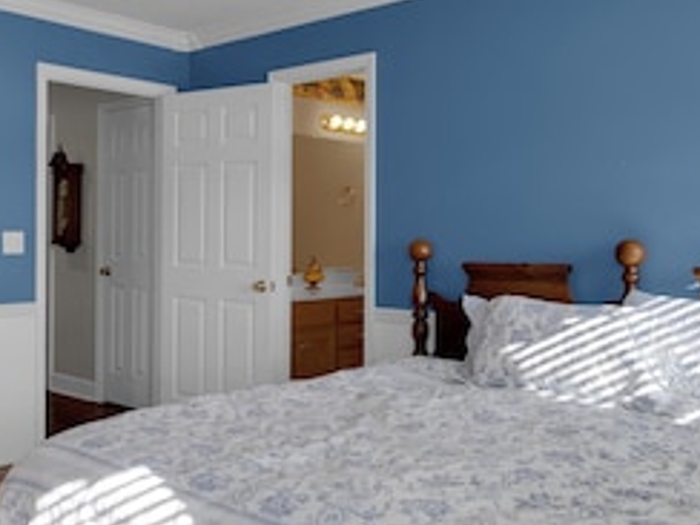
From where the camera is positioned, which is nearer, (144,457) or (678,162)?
(144,457)

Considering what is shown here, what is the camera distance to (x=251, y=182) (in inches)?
181

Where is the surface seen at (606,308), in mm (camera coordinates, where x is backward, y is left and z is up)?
(-3236, -974, -173)

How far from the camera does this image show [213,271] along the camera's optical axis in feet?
15.6

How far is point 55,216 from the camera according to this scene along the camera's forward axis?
20.7ft

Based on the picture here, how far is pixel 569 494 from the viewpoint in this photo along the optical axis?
6.23ft

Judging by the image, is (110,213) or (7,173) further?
(110,213)

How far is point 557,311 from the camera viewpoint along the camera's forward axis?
3.27 m

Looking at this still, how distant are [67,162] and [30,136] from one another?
6.09ft

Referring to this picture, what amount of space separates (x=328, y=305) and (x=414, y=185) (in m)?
1.54

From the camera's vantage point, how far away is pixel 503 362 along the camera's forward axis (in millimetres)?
3194

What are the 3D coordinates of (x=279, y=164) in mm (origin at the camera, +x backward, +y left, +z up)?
(-4541, 412, 553)

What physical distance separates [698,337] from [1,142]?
3.50 metres

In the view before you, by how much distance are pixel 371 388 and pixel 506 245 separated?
3.94ft

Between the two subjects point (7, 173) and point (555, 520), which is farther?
point (7, 173)

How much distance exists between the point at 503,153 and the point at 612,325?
44.4 inches

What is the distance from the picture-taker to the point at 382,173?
4354 mm

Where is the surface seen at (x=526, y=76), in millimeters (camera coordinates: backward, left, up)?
(-3833, -801, 869)

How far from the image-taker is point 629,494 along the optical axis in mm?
1906

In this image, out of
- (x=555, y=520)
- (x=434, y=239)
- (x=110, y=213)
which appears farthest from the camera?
(x=110, y=213)

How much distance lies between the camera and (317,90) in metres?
6.60

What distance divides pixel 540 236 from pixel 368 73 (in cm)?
131

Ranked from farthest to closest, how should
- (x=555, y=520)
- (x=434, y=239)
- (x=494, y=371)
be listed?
(x=434, y=239), (x=494, y=371), (x=555, y=520)
